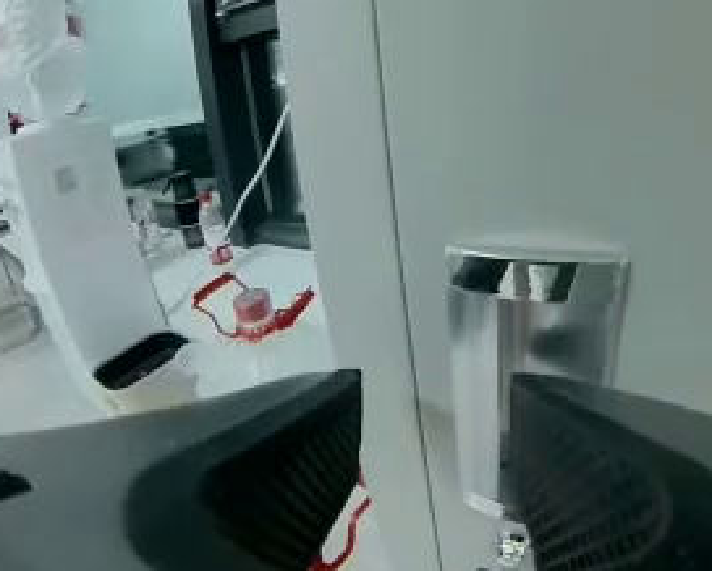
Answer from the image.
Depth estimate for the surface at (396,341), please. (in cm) 11.0 cm from the camera.
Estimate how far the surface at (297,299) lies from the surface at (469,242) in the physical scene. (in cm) ~58.3 cm
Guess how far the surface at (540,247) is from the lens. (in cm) Looks like 8.2 cm.
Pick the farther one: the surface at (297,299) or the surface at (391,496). The surface at (297,299) sits farther back.
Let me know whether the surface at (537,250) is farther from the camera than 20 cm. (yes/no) No.
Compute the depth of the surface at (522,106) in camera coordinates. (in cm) I'd say 7.7 cm.
